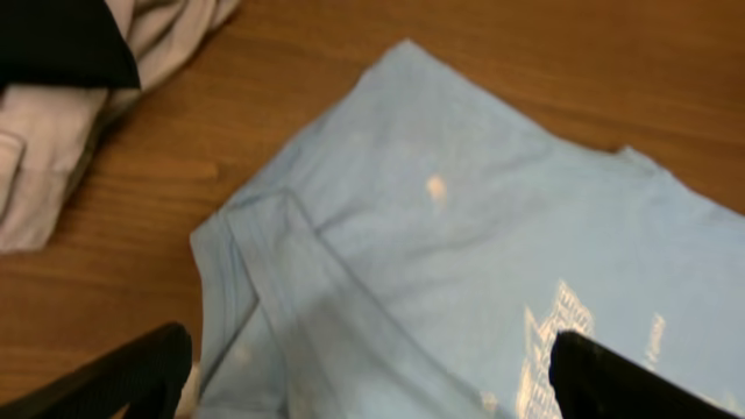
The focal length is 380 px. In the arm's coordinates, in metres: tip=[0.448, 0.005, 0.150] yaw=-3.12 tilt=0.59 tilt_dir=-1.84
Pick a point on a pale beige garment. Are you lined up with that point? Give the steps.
Pale beige garment: pixel (52, 116)
Spot straight below the gripper: (328, 286)
Offset right in the image ≈ -0.129 m
Offset up in the image ≈ 0.081 m
Image right, in the arm's axes = (cos(yaw), sin(yaw)) = (cos(-3.12), sin(-3.12)) = (-1.000, -0.022)
Image up, in the arm's axes = (-sin(yaw), cos(yaw)) = (0.022, -1.000)
Move = offset right × image right + offset up × image up = -0.129 × (-1.000, -0.022) + 0.081 × (0.022, -1.000) = (0.131, -0.078) m
Goal = tip + move = (0.448, 0.005) + (0.131, -0.078) = (0.579, -0.073) m
Length of the move = √(0.131² + (-0.078)²) = 0.152 m
Lined up (within 0.02 m)? 0.152 ≥ 0.02, so no
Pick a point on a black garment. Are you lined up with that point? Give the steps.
Black garment: pixel (63, 45)
Spot straight below the gripper: (328, 286)
Offset right in the image ≈ -0.105 m
Offset up in the image ≈ 0.095 m
Image right, in the arm's axes = (cos(yaw), sin(yaw)) = (cos(-3.12), sin(-3.12)) = (-1.000, -0.022)
Image up, in the arm's axes = (-sin(yaw), cos(yaw)) = (0.022, -1.000)
Move = offset right × image right + offset up × image up = -0.105 × (-1.000, -0.022) + 0.095 × (0.022, -1.000) = (0.107, -0.093) m
Goal = tip + move = (0.448, 0.005) + (0.107, -0.093) = (0.555, -0.088) m
Length of the move = √(0.107² + (-0.093)²) = 0.142 m
Lined up (within 0.02 m)? 0.142 ≥ 0.02, so no
